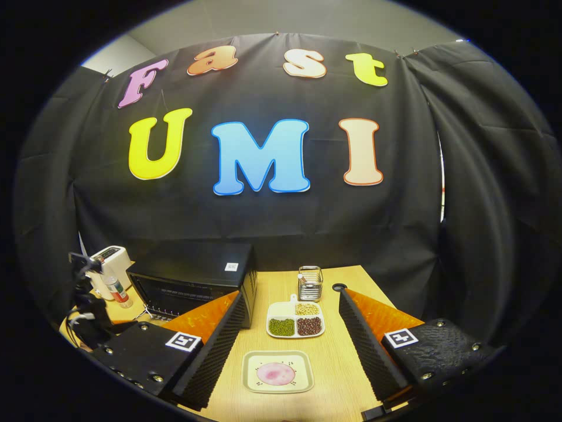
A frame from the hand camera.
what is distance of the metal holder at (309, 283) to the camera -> 20.4 inches
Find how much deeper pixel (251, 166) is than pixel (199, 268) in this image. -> 8.0 inches
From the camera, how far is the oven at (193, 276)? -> 14.9 inches
